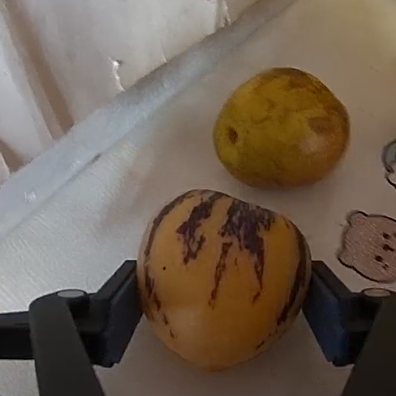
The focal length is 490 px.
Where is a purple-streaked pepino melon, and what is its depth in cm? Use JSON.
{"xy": [222, 278], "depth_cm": 12.2}
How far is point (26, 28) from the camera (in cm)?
14.7
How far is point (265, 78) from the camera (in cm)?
19.6
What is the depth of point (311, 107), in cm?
18.8
